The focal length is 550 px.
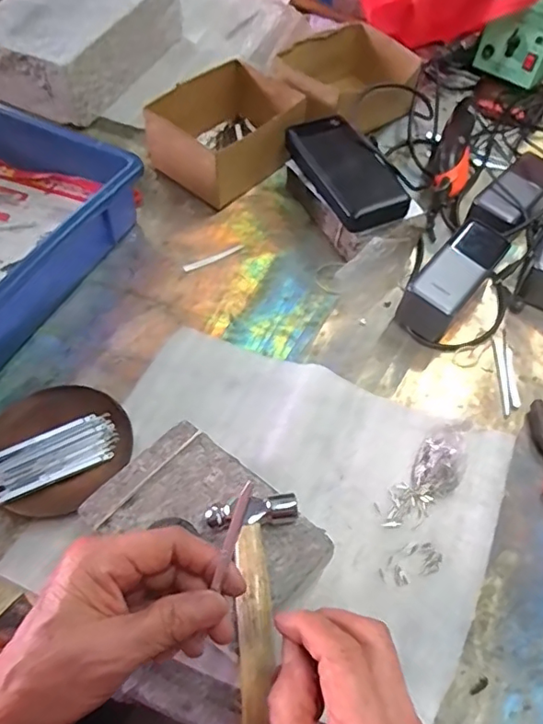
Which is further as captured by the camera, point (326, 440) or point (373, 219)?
point (373, 219)

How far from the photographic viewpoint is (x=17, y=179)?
0.651 metres

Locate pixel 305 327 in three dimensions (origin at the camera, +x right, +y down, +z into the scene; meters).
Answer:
(0.034, -0.033, 0.547)

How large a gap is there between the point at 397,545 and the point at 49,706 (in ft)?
0.925

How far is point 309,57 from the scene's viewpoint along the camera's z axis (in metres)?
0.732

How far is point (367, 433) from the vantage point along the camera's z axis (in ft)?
1.593

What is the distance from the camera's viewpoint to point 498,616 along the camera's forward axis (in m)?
0.401

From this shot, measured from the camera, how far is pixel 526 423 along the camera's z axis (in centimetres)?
49.5

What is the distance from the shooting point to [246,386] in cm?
50.3

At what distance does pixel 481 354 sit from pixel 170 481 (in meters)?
0.331

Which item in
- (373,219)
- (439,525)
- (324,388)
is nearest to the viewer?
(439,525)

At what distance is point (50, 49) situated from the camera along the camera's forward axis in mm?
654

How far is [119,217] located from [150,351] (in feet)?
0.503

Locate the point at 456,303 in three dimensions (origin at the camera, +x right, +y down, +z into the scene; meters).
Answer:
(0.175, -0.055, 0.515)

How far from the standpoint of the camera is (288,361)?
52.3 cm

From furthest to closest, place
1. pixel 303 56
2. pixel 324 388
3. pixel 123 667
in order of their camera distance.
pixel 303 56 → pixel 324 388 → pixel 123 667

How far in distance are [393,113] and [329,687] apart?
27.04 inches

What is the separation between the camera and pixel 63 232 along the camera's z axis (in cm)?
50.6

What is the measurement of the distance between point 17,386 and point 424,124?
1.966 feet

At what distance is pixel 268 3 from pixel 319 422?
0.696m

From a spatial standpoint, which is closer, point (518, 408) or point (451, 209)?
point (518, 408)

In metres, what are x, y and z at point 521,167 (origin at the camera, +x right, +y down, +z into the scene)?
(0.287, -0.222, 0.633)

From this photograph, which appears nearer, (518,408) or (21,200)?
(518,408)
